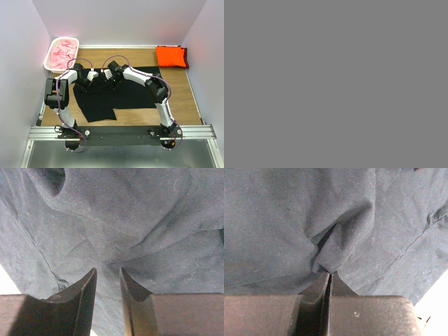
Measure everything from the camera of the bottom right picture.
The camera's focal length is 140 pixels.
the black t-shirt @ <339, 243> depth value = 12cm.
